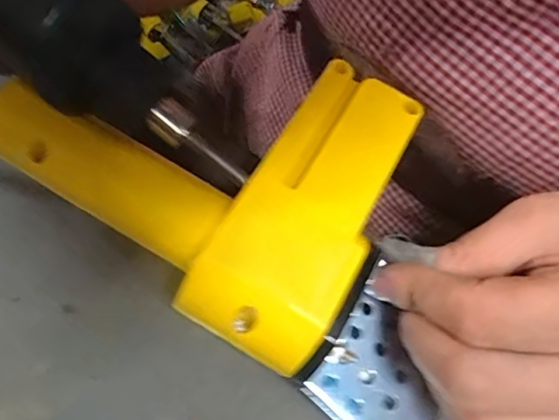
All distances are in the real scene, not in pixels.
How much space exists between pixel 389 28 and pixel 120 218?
0.141 metres

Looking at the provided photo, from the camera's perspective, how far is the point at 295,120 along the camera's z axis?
182 millimetres

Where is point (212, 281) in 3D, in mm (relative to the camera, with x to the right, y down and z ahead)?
(-22, 23, 154)

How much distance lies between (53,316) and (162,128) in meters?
0.093

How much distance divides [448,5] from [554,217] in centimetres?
9.2

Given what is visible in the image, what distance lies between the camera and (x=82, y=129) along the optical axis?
17.0cm

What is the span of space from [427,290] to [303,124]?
74mm

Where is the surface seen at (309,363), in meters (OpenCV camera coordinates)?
(0.010, 0.050, 0.155)

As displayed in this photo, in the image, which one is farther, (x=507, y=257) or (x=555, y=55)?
(x=555, y=55)

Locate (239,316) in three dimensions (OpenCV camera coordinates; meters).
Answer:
(-0.013, 0.035, 0.155)

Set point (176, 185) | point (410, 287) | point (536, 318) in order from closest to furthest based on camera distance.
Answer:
point (536, 318) → point (410, 287) → point (176, 185)

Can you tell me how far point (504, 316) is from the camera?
131mm

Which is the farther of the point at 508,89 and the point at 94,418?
the point at 508,89

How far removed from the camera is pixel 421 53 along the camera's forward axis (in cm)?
21.3

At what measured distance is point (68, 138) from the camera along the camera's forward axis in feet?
0.553

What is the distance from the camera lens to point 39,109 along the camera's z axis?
0.545 feet

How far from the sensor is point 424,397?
6.59 inches

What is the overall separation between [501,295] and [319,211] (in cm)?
6.3

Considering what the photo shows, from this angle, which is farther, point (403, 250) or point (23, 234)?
point (23, 234)

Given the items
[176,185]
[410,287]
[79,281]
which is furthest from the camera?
[79,281]

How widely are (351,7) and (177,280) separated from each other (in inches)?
5.76

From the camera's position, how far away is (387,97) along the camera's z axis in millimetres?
194

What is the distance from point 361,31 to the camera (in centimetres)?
22.8
